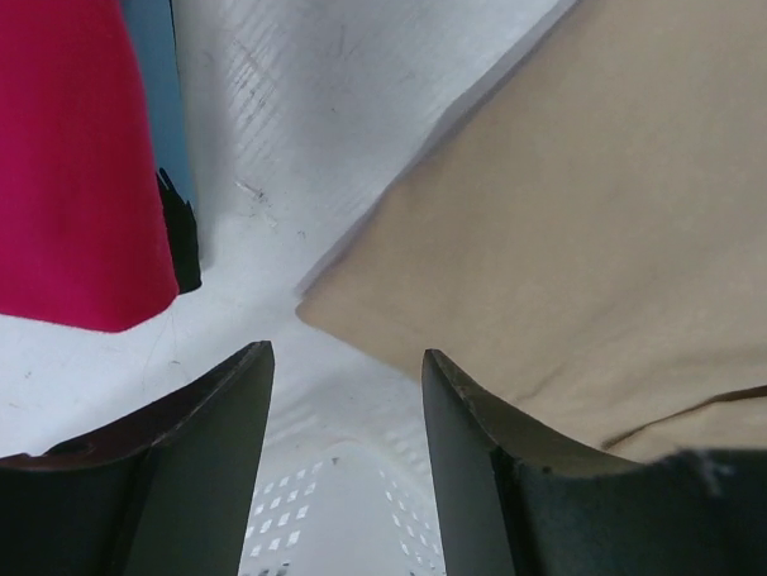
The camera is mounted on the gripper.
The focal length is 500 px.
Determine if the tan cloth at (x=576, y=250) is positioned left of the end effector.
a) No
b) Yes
a)
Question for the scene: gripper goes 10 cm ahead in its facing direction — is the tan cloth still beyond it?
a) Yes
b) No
b)
